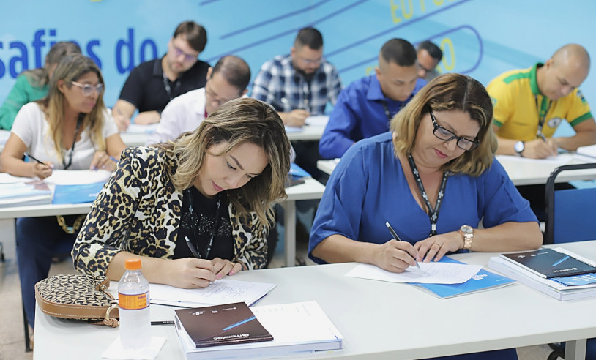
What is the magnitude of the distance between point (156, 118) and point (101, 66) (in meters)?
2.25

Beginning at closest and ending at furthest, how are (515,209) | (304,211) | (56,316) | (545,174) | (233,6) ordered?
(56,316) → (515,209) → (545,174) → (304,211) → (233,6)

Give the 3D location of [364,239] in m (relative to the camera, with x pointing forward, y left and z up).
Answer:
(2.27, -0.25, -0.23)

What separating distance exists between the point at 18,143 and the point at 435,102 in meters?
2.26

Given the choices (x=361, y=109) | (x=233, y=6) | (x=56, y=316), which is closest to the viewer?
(x=56, y=316)

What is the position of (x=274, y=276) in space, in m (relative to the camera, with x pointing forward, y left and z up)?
(1.88, 0.07, -0.31)

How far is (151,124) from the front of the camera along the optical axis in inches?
183

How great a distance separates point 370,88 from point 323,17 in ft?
11.9

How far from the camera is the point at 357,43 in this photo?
6.84 m

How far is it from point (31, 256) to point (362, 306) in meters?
1.76

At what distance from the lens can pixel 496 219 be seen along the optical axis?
7.71 ft

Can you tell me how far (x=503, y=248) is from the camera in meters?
2.20

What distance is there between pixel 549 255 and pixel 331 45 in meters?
5.55

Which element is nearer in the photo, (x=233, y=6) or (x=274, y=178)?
(x=274, y=178)

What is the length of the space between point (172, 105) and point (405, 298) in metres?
2.44

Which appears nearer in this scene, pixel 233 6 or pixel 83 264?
pixel 83 264

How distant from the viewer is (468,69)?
540 centimetres

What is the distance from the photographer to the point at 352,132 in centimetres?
406

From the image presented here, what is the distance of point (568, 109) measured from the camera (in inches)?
164

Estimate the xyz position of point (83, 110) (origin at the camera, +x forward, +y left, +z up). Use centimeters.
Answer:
(329, 120, 39)

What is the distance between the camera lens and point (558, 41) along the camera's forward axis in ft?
15.2

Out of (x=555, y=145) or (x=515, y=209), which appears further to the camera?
(x=555, y=145)

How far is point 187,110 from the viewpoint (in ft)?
12.2
